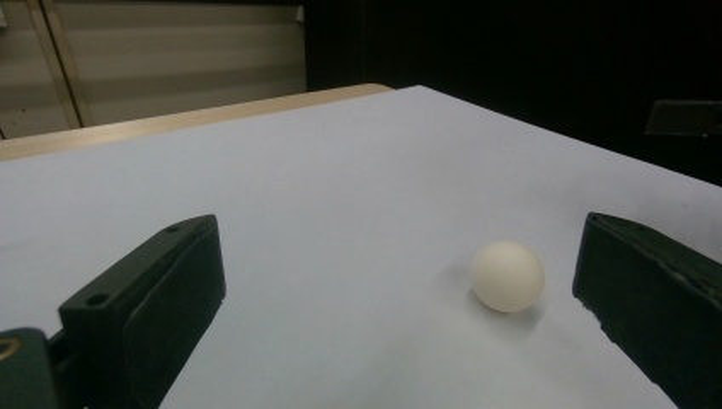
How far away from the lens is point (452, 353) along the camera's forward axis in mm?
188

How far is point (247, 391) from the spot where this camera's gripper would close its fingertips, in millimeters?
106

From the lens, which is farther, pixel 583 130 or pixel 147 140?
pixel 583 130

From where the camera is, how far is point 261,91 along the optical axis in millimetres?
1672

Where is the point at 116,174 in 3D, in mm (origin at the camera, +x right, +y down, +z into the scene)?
(-196, -24, 294)

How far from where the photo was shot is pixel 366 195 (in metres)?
0.309

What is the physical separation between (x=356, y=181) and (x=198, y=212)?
13.1 cm

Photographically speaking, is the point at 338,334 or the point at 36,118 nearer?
the point at 338,334

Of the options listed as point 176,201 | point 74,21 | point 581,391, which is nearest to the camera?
point 581,391

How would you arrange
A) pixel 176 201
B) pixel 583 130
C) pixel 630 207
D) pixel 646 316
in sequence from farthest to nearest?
pixel 583 130 > pixel 630 207 > pixel 176 201 > pixel 646 316

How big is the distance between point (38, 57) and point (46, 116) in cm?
18.3

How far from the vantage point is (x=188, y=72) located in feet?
4.675

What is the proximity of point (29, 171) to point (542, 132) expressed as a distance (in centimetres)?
53.6

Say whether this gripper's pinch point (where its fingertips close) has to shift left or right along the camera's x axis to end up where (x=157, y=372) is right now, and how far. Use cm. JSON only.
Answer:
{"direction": "left", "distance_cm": 4.4}

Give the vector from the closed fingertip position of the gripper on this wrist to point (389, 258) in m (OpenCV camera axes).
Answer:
(0.009, 0.028, 0.132)

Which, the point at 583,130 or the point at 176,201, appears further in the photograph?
the point at 583,130

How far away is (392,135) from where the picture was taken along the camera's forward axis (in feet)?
1.382

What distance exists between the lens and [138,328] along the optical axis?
57 mm

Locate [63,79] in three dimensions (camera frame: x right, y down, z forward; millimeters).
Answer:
(-957, -405, 1180)

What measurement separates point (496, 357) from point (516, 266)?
4.8cm

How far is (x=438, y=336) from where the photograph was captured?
0.645 ft

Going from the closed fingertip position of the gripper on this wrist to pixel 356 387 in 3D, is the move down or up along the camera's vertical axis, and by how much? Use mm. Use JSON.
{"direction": "down", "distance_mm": 76}

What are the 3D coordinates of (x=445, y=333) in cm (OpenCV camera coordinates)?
(4.5, 6.9, 19.9)

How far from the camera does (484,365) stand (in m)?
0.185

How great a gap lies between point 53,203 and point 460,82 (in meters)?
0.984

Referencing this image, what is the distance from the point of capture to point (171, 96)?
4.661 ft

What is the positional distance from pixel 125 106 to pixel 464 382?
5.028 ft
